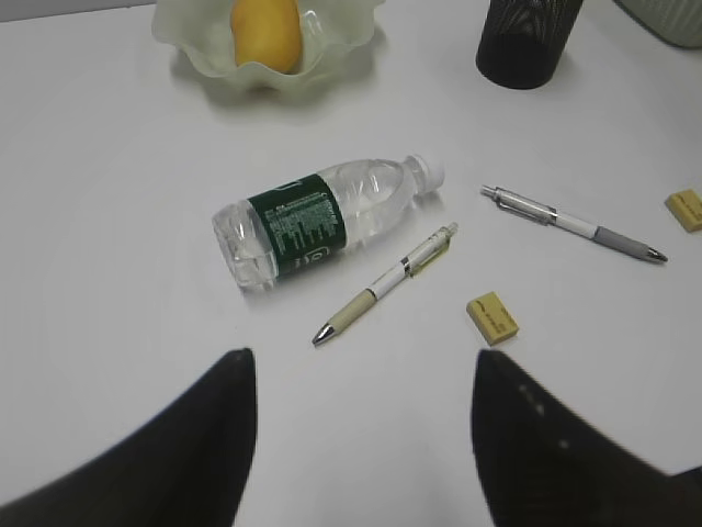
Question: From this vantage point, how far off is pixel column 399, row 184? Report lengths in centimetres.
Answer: It's about 40.0 centimetres away.

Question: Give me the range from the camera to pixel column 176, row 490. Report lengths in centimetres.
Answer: Its depth is about 7.3 centimetres.

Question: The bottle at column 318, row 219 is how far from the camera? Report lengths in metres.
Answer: About 0.367 metres from the camera.

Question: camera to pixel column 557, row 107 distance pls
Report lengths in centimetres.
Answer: 51.2 centimetres or so.

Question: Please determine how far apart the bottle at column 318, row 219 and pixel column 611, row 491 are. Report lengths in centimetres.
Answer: Straight line: 30.8 centimetres.

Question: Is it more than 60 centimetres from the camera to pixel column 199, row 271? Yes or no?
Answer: No.

